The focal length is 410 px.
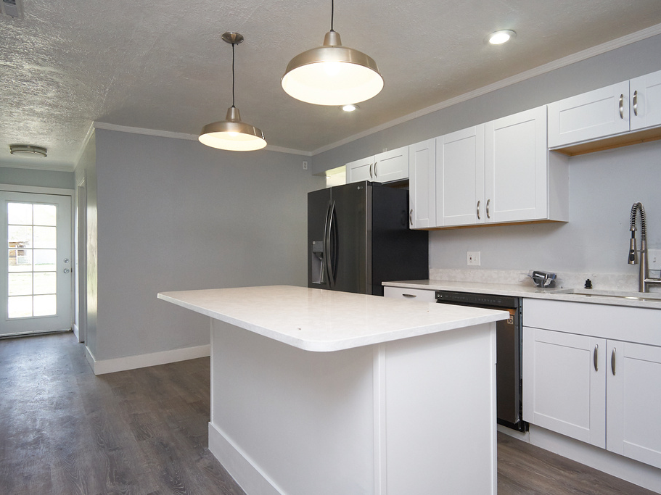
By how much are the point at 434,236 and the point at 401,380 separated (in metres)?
2.50

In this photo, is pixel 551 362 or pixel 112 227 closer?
pixel 551 362

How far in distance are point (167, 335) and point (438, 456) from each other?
11.9ft

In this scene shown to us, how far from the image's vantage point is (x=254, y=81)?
10.2 ft

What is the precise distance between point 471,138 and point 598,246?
109 centimetres

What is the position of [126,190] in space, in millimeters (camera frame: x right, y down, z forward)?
(-2054, -571, 4177)

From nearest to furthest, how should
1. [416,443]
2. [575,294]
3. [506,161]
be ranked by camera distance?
1. [416,443]
2. [575,294]
3. [506,161]

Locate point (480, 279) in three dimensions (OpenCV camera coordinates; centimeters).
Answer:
(119, 25, 323)

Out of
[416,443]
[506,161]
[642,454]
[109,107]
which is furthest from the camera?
[109,107]

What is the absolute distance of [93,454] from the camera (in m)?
2.41

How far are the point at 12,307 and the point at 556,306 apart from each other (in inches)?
264

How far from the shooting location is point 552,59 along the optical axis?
2.71 metres

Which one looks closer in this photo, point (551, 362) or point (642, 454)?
point (642, 454)

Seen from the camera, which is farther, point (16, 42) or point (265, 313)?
point (16, 42)

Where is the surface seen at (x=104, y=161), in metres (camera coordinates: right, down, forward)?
(-2.21, -0.85, 4.07)

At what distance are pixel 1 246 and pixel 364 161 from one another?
5.17 m

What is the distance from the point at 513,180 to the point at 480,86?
36.6 inches

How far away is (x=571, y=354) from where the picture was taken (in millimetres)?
2175

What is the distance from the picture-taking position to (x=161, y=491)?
2027 mm

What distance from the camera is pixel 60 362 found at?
449 cm

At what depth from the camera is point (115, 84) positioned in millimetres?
3154

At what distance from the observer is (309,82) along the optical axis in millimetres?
1644

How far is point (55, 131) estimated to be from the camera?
14.2 ft
